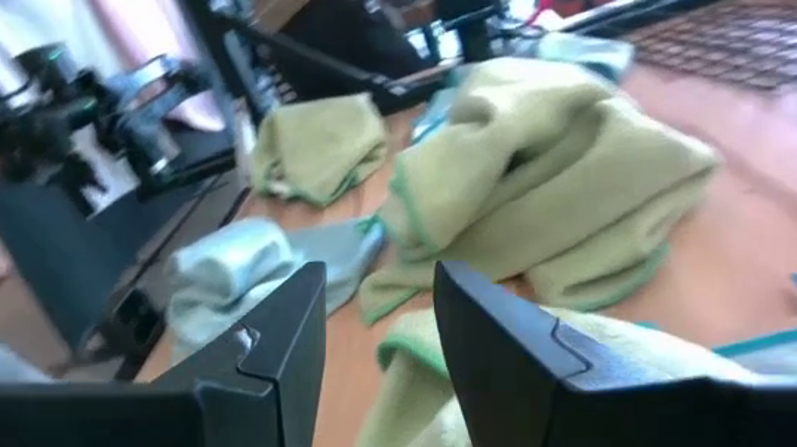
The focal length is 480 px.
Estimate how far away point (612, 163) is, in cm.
27.0
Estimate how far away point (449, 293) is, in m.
0.097
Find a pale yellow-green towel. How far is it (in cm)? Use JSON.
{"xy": [417, 398], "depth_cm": 20.4}
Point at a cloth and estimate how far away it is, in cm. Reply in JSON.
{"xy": [545, 191], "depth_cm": 28.7}
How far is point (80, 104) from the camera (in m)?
0.828
